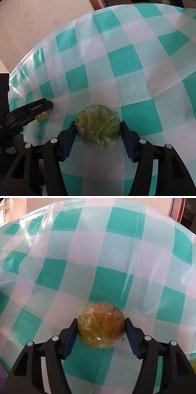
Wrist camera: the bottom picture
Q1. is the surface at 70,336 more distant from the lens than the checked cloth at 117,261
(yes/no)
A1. No.

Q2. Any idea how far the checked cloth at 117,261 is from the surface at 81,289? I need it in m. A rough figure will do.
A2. 0.07 meters.

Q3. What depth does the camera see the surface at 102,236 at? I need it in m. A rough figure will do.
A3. 0.12 meters.

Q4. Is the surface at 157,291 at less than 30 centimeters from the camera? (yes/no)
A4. Yes.

